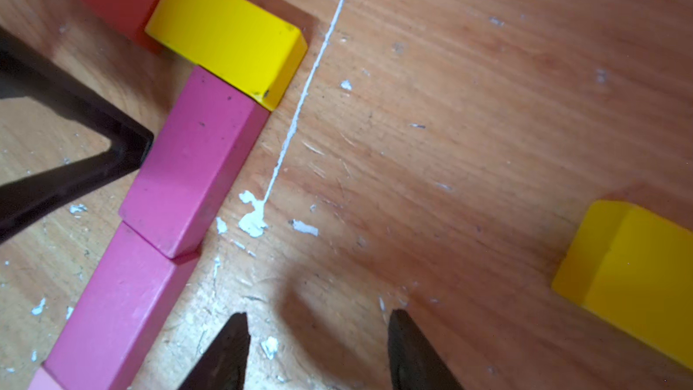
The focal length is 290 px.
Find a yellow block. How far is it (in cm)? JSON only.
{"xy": [205, 22], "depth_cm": 11.3}
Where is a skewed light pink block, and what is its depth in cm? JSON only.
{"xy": [135, 285], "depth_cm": 10.9}
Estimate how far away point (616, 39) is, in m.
0.10
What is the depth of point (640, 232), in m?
0.08
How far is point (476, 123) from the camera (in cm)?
10.4
